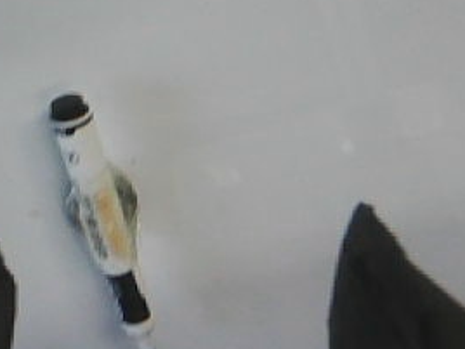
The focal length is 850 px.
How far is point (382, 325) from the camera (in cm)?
10.1
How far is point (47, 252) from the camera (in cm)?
36.8
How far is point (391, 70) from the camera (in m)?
0.356
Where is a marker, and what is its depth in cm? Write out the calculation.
Position in the image: (103, 202)
Edge pixels: (85, 240), (135, 216)
Size in the image = √((135 - 85)² + (240 - 216)²) = 55 px
Real size ≈ 2.2 cm
Distance = focal length × real size / size in the image = 850 × 2.2 / 55 = 34.0 cm
